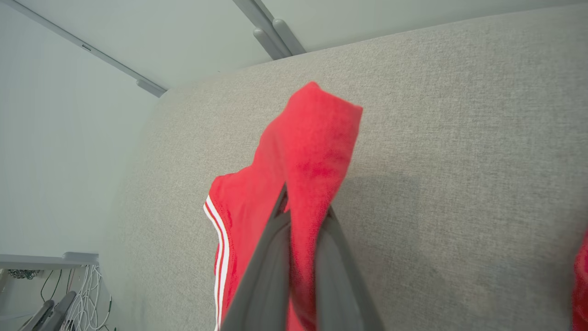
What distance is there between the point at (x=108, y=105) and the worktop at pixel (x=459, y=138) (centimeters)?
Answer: About 140.8 centimeters, straight-line.
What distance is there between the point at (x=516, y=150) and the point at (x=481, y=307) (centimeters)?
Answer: About 10.1 centimeters, straight-line.
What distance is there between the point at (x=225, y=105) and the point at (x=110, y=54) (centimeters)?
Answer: About 108.5 centimeters, straight-line.
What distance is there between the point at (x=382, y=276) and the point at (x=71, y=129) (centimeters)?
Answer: About 135.6 centimeters, straight-line.
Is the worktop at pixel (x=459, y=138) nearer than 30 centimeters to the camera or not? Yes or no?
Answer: Yes.
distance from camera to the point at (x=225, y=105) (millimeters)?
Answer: The depth is 365 millimeters.
